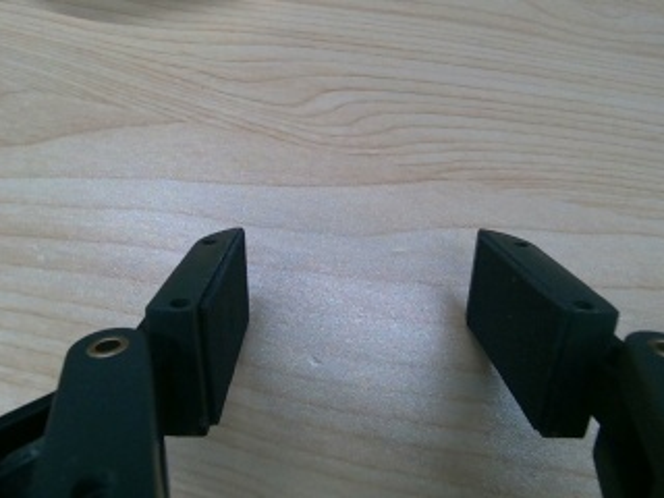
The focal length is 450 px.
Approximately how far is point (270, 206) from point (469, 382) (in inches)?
2.64

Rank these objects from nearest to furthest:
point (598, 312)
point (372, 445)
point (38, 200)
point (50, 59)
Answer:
1. point (598, 312)
2. point (372, 445)
3. point (38, 200)
4. point (50, 59)

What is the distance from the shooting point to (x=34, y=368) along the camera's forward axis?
3.93 inches

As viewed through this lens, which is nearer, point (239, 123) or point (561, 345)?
point (561, 345)

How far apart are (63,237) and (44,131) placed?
0.041 m

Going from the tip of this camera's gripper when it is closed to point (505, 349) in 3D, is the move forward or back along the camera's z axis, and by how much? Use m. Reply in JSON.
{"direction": "back", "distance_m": 0.030}

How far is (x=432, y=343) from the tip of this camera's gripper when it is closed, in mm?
23

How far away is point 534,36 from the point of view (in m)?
0.164

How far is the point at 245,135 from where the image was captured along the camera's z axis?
0.136 m

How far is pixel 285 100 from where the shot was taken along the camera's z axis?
0.143 metres

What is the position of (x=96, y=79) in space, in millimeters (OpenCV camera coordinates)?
(-77, -56, 146)

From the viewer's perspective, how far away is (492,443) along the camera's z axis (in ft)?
0.315

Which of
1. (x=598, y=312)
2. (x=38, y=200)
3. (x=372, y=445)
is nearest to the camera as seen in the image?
(x=598, y=312)

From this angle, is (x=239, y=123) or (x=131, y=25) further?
(x=131, y=25)

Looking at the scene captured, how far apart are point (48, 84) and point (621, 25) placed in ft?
0.667

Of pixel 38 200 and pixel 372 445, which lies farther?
pixel 38 200

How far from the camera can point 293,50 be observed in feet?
0.510

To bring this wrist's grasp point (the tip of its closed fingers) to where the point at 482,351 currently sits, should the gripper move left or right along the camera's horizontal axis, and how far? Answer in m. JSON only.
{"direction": "right", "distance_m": 0.029}

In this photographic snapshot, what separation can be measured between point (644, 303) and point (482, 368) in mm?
47

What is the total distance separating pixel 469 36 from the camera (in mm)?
163

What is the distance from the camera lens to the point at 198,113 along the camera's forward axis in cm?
13.9

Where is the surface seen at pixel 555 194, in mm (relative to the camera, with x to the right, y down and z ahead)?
(63, -16, 129)

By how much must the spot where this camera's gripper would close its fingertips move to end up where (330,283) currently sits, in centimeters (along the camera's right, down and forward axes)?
(-0.7, 0.0, 0.0)

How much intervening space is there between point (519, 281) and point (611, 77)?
0.117 m

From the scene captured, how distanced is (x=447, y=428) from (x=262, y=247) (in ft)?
0.201

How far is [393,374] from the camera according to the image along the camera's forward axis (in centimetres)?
10.2

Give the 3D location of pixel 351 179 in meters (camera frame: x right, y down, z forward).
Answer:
(0.006, -0.020, 0.129)
